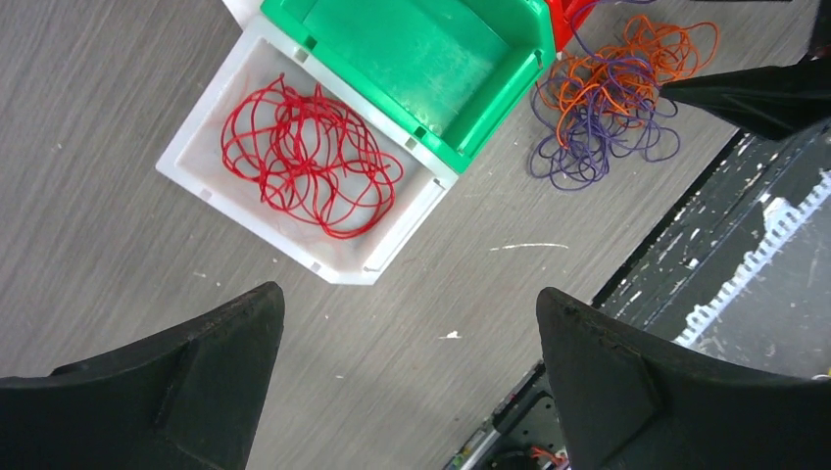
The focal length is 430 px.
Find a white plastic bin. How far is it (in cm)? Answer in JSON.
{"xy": [350, 261], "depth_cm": 34.6}
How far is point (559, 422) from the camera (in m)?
0.476
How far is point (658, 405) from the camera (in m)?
0.074
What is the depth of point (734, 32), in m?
0.376
